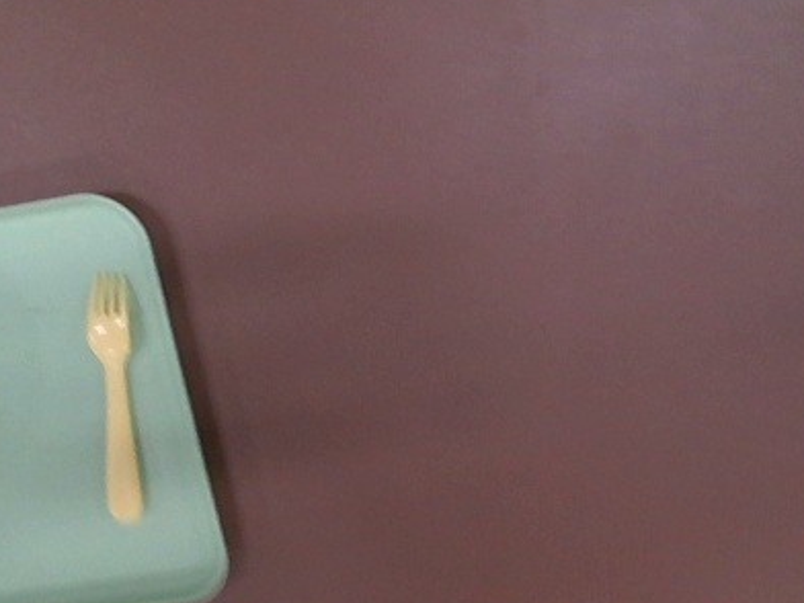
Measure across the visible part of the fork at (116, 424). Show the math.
Physical span ≈ 15.8 cm
Edge pixels: (105, 271), (123, 521)
Apparent span = √((123 - 105)² + (521 - 271)²) = 251 px
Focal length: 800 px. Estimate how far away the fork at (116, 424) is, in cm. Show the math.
Distance = focal length × physical span / apparent span = 800 × 15.8 / 251 = 50.4 cm
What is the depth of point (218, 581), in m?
0.515
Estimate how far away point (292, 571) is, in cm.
51.6
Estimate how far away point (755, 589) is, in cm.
50.7
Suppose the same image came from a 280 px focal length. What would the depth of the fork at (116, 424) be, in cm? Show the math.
Distance = focal length × physical span / apparent span = 280 × 15.8 / 251 = 17.6 cm
